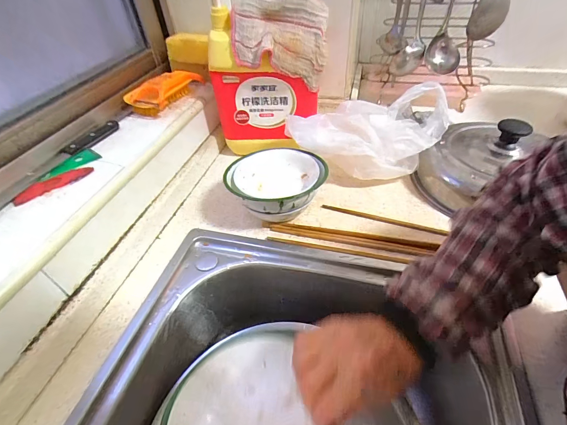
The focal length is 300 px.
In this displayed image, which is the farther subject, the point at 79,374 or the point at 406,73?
the point at 406,73

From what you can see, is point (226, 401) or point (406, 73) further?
point (406, 73)

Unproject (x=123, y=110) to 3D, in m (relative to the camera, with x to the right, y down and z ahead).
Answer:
(-0.293, -0.186, 0.553)

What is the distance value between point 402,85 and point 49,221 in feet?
2.618

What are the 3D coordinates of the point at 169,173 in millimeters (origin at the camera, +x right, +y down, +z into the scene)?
(-206, -70, 548)

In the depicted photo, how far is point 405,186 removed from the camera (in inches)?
21.87

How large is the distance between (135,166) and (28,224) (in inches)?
6.13

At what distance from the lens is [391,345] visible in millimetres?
255

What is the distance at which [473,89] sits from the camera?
0.752 m

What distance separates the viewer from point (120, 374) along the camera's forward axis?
36.0 centimetres

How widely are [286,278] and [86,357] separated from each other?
0.272 m

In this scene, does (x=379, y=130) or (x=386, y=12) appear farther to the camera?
(x=386, y=12)

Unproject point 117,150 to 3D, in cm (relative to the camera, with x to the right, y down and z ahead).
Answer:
(-26.0, -9.7, 47.3)

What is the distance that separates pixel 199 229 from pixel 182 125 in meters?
0.198

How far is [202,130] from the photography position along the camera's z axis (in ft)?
2.038

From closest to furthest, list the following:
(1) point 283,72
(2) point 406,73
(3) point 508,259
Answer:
(3) point 508,259 → (1) point 283,72 → (2) point 406,73

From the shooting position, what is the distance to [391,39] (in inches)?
26.95

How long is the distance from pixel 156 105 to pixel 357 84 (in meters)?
0.550

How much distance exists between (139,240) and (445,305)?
41.6 centimetres

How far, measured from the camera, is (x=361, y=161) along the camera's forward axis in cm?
51.2

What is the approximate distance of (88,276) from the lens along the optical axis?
15.76 inches

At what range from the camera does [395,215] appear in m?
0.513

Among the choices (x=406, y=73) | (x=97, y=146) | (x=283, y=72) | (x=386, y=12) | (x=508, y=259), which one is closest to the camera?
(x=508, y=259)
